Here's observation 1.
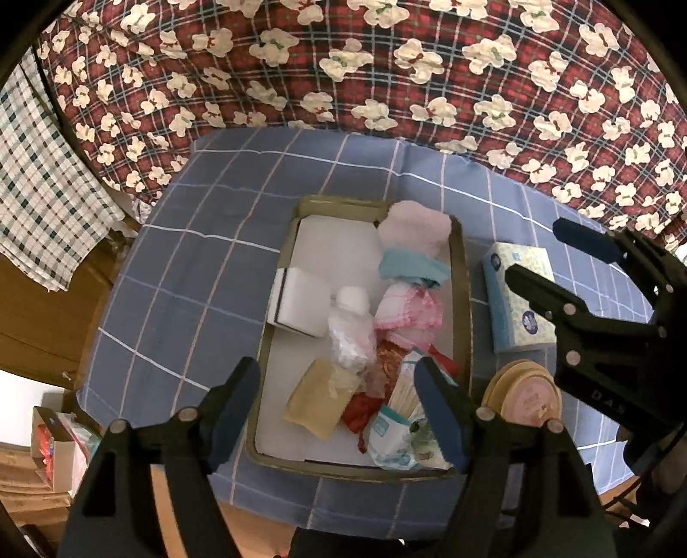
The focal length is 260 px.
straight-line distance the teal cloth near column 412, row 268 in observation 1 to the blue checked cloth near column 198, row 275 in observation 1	10 inches.
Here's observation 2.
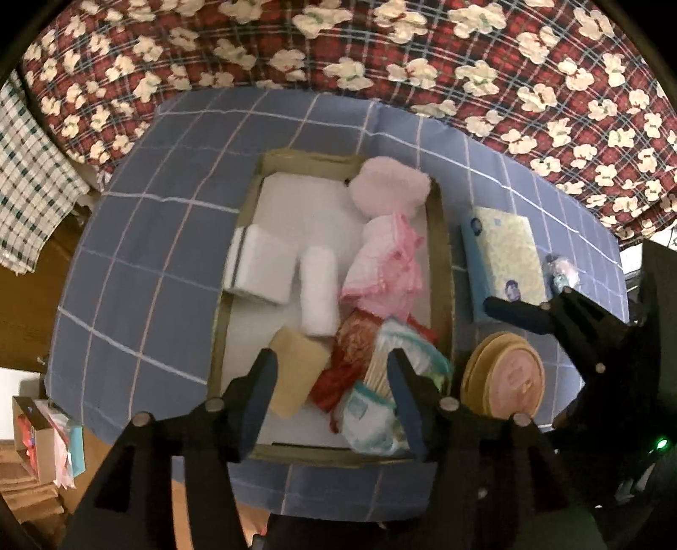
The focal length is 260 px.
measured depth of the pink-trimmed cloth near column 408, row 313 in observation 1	9 inches.
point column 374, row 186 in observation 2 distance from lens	9 inches.
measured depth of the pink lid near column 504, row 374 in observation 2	8 inches.
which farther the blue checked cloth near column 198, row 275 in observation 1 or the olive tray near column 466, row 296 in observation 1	The blue checked cloth.
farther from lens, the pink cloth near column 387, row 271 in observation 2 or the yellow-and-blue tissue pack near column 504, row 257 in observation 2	The yellow-and-blue tissue pack.
